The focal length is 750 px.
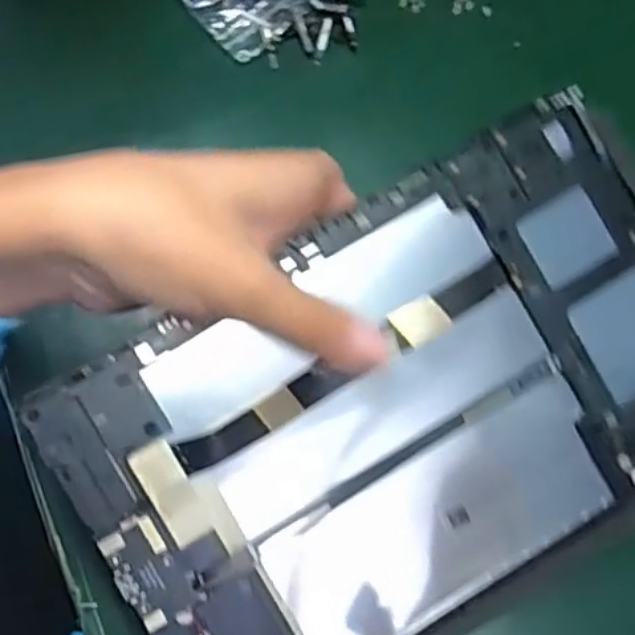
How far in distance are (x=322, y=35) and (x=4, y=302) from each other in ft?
0.80

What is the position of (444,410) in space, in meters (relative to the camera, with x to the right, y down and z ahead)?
(0.045, 0.035, 0.287)

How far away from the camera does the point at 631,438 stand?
0.30m

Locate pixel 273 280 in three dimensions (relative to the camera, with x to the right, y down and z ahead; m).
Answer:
(-0.016, -0.012, 0.255)

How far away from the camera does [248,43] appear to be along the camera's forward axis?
0.41 metres

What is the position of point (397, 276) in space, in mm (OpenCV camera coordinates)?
(28, -15, 292)

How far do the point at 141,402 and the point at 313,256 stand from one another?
0.08 metres

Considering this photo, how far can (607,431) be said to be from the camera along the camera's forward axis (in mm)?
301

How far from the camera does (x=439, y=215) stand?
29.3cm

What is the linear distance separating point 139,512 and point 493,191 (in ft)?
0.58

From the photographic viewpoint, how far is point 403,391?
28.2cm

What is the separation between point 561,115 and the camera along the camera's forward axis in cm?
30.2

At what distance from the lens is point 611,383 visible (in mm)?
303

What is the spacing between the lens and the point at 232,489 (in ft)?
0.87

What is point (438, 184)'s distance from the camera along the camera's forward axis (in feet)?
0.95

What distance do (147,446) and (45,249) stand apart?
0.08 m

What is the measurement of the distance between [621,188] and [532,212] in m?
0.04
